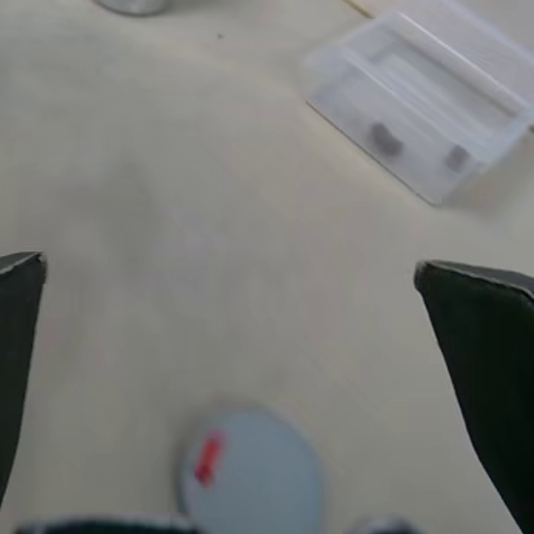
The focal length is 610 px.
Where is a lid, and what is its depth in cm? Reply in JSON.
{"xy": [252, 479], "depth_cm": 19.9}
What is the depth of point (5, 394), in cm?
8.1
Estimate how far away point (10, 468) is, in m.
0.082
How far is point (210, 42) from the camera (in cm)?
33.2
